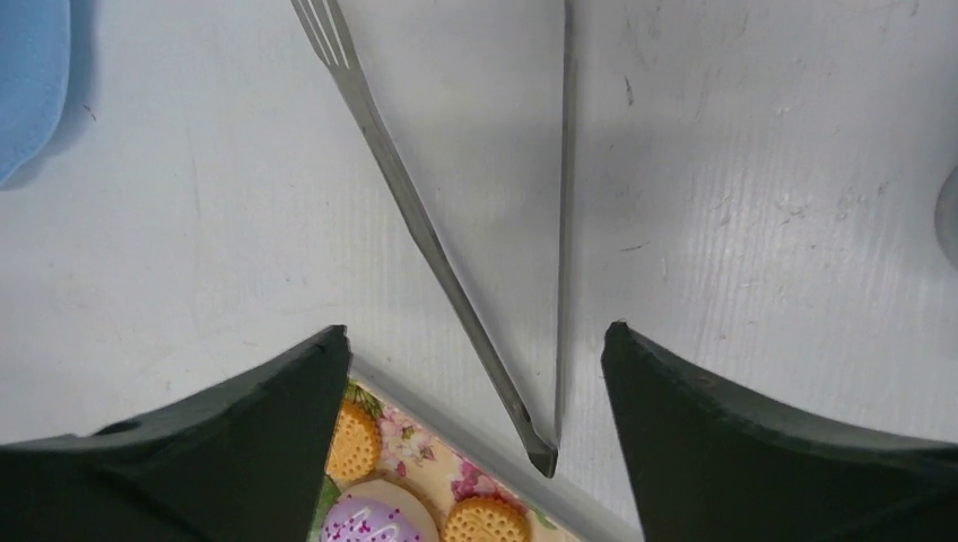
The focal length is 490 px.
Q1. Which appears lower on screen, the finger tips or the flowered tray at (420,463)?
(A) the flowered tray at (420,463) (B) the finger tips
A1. A

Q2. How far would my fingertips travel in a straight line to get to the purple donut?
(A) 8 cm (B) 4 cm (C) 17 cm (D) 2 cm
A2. C

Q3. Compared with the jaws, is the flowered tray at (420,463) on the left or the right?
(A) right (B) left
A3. B

